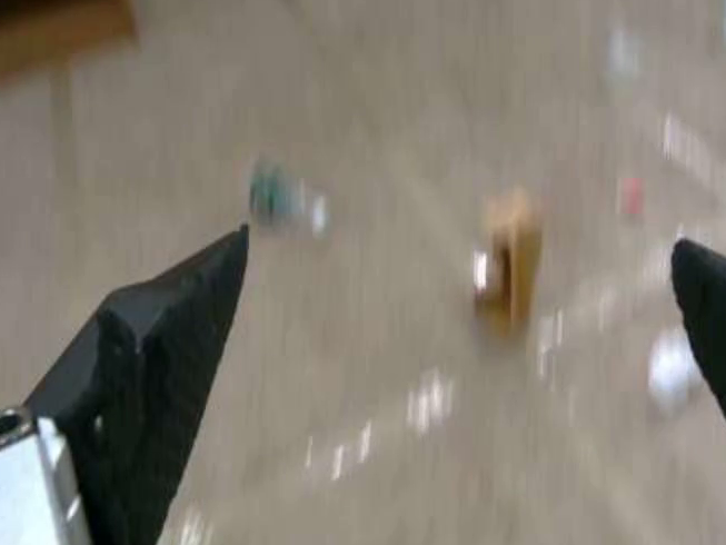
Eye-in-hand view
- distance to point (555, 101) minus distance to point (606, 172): 0.16 m.
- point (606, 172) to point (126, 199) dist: 0.95 m.
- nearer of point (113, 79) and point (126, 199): Point (126, 199).
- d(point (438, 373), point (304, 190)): 0.42 m.
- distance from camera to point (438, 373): 0.81 m.
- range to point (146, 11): 1.59 m.
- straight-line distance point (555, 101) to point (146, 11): 1.15 m.
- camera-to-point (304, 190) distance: 1.08 m.
